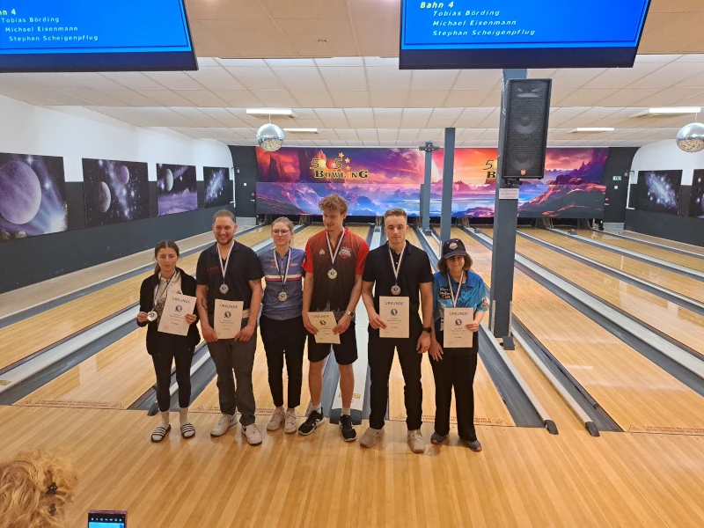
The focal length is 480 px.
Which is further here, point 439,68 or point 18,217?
point 18,217

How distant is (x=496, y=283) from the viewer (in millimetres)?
5137

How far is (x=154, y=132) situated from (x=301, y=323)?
10249 millimetres

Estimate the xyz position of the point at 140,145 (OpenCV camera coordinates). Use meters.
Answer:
(-4.80, -2.69, 10.94)

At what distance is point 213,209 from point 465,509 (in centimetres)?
1454

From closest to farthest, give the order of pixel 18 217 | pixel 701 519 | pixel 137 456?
1. pixel 701 519
2. pixel 137 456
3. pixel 18 217

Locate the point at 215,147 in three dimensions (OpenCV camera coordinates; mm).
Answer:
(-4569, -3894, 16094)

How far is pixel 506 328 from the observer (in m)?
5.20

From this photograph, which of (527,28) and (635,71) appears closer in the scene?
(527,28)

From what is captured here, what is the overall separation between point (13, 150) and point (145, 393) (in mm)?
5196

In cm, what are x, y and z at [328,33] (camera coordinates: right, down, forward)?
(-18, -178, 371)

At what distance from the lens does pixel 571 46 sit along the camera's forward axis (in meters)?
2.54

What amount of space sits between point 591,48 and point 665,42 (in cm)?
181

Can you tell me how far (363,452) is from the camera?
2.98 meters

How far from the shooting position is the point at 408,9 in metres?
2.50

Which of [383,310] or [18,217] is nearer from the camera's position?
[383,310]

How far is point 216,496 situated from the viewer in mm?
2557

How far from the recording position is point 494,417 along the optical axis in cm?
350

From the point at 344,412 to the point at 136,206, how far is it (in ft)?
29.8

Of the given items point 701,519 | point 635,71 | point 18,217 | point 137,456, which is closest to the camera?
point 701,519

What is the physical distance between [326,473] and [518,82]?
3.56 meters

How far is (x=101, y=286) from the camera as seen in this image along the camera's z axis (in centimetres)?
751

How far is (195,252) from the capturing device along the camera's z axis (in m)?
11.3
